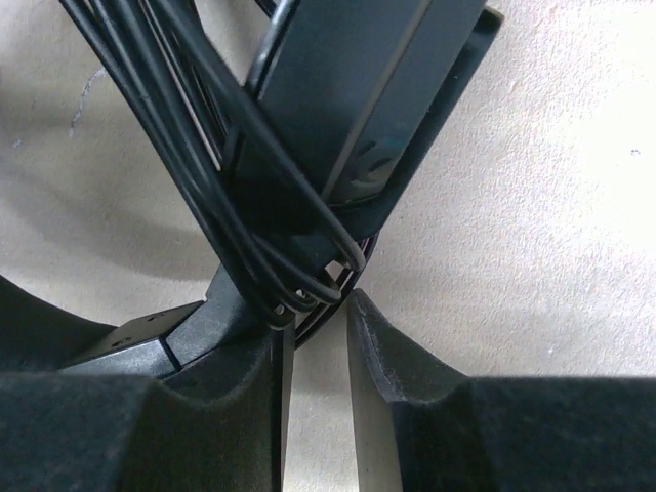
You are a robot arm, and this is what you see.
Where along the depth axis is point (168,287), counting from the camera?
Relative to the camera, point (168,287) sits at a depth of 6.2 inches.
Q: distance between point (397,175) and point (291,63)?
The straight-line distance between point (397,175) and point (291,63) is 1.1 inches.
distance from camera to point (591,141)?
The image puts point (591,141) at a depth of 5.6 inches.
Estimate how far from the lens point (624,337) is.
The image puts point (624,337) at a depth of 6.0 inches.
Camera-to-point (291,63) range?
Point (291,63) sits 2.6 inches from the camera.
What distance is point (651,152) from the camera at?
In this image, the depth of point (651,152) is roughly 5.6 inches.
